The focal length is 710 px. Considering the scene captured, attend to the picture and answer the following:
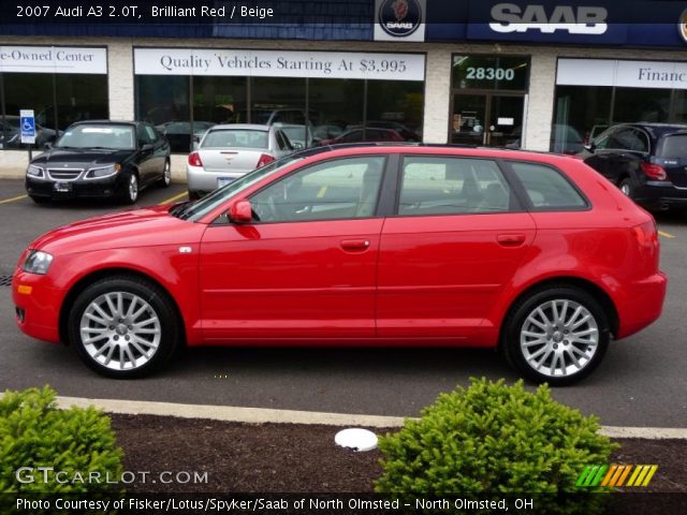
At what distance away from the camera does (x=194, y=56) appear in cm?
1784

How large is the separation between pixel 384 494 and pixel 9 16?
59.1 ft

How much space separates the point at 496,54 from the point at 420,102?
85.6 inches

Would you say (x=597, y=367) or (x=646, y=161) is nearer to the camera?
(x=597, y=367)

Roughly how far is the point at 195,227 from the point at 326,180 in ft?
3.08

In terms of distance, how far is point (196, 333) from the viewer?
15.7 feet

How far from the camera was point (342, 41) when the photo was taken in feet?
57.0

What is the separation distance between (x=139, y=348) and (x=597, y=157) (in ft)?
37.4

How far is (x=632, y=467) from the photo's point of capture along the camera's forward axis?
327cm

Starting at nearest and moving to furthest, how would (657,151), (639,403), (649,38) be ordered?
(639,403), (657,151), (649,38)

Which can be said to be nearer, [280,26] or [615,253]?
[615,253]

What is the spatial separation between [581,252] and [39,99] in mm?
17106

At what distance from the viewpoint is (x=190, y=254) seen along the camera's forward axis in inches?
184

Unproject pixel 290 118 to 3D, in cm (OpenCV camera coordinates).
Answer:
(-136, -355, 1822)

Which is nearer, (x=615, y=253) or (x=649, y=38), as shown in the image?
(x=615, y=253)

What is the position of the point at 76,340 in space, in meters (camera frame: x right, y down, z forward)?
(-1.79, 0.56, 4.80)

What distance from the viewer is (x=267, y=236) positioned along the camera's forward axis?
15.4 feet

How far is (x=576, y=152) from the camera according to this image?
17906 millimetres

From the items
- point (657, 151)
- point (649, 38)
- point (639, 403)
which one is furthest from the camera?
point (649, 38)

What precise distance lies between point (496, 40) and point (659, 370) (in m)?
13.0

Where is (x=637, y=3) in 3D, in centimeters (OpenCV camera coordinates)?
(680, -588, 1655)

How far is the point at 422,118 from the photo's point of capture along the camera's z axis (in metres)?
18.0

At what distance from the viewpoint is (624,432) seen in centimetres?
394
